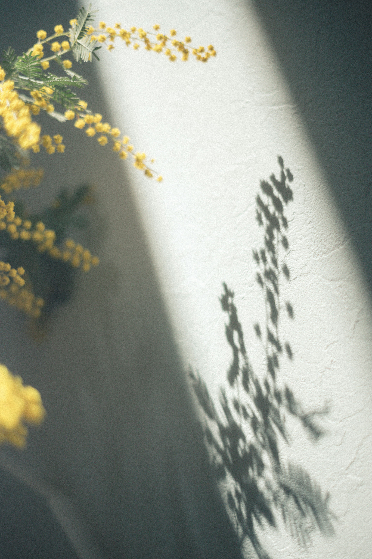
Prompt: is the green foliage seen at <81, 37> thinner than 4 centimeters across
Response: yes

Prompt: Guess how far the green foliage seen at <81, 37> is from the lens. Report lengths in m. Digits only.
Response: 0.276

